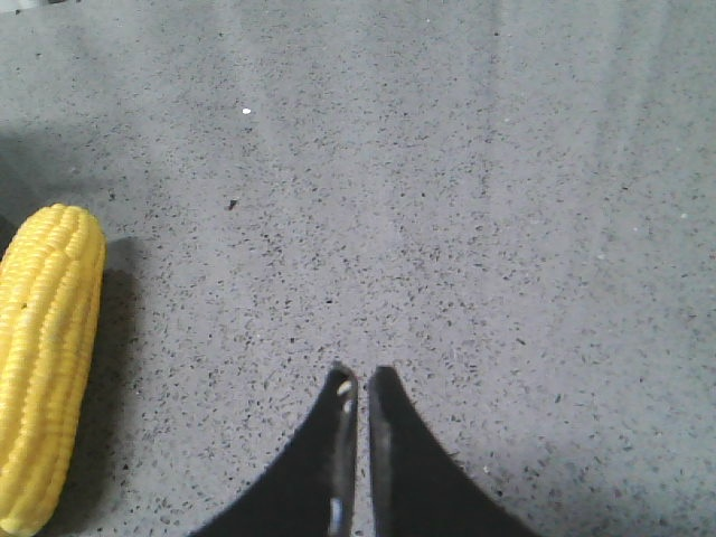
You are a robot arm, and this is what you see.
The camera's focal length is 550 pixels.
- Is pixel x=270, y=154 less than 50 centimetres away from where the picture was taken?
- yep
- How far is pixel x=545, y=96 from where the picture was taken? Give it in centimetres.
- 37.2 centimetres
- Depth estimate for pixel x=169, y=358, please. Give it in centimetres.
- 26.2 centimetres
